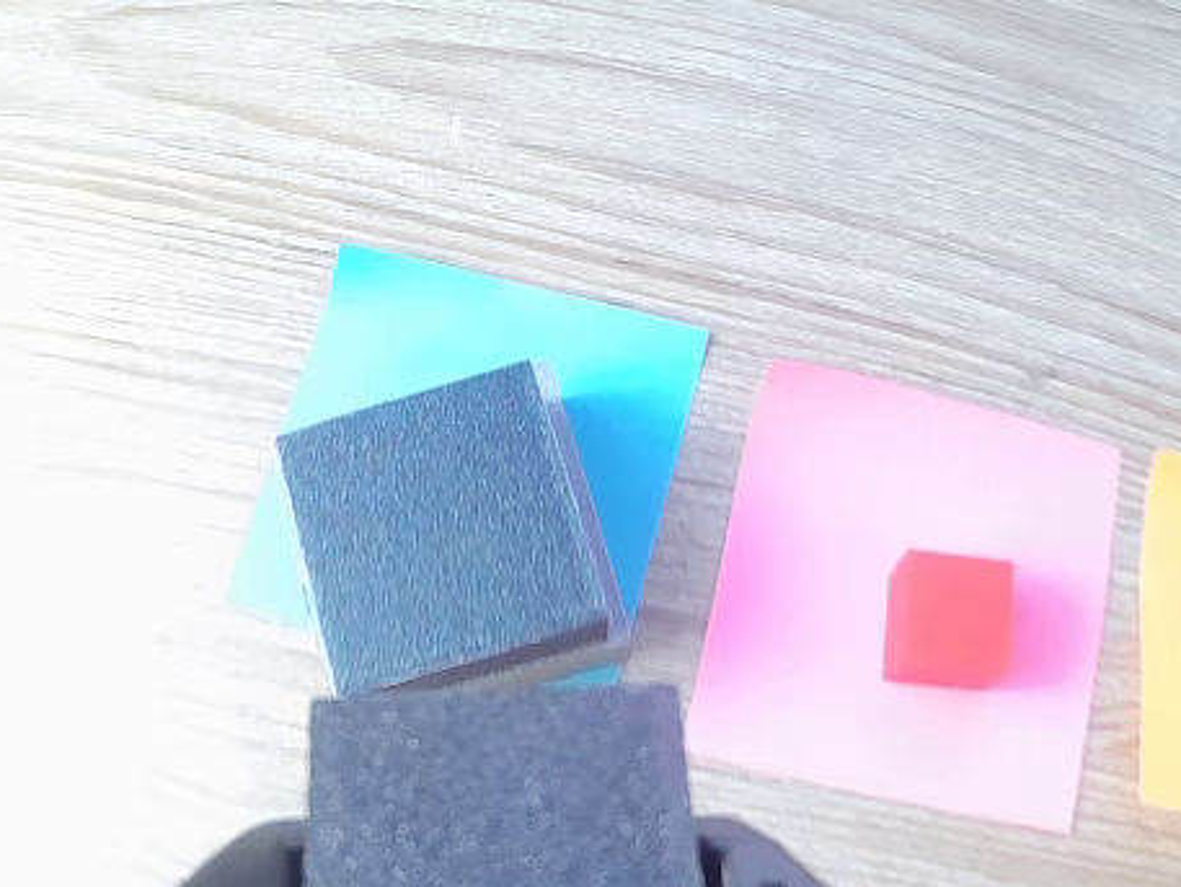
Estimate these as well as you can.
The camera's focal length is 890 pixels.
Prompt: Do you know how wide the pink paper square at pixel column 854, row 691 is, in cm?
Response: 13.0 cm.

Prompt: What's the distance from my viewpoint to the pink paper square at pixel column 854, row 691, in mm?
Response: 301 mm.

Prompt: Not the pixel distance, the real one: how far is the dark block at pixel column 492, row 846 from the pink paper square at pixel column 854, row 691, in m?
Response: 0.219 m.

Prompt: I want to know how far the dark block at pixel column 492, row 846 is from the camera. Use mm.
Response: 110 mm.

